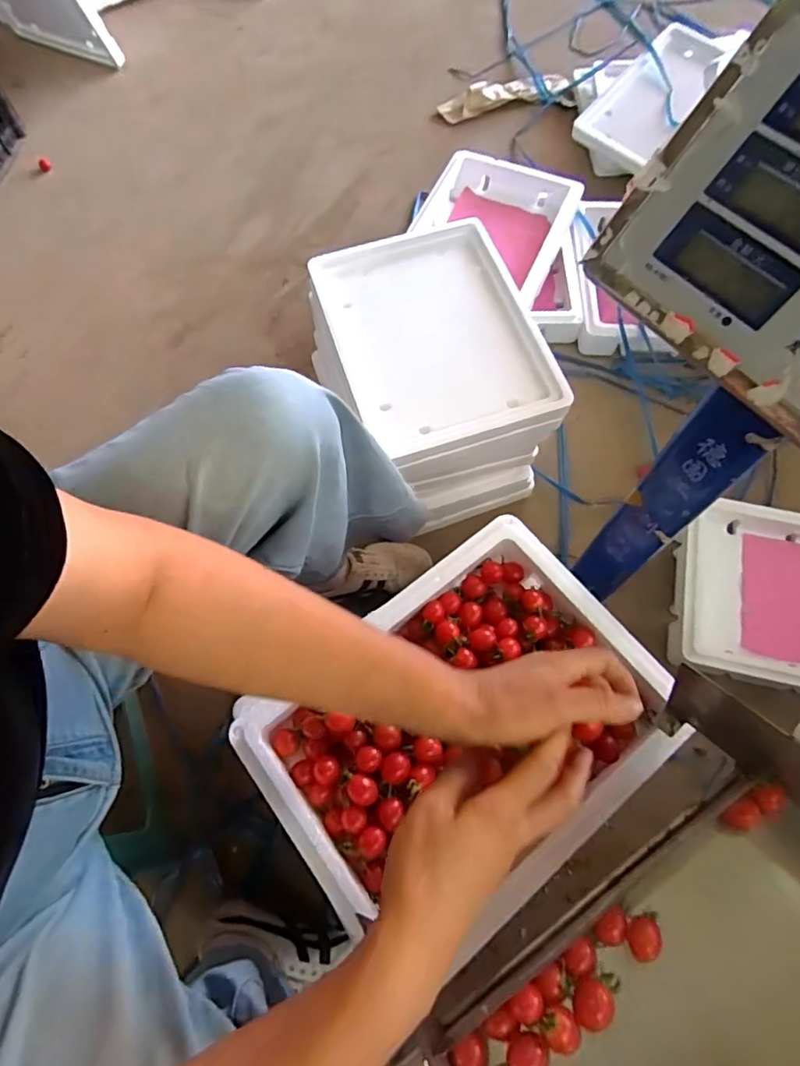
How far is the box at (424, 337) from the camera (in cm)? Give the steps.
Endpoints: (368, 244), (491, 466)
Real span ≈ 35.8 cm
Apparent span = √((491 - 368)² + (466 - 244)²) = 254 px
Focal length ≈ 550 px
Depth = focal length × real span / apparent span = 550 × 35.8 / 254 = 77.5 cm
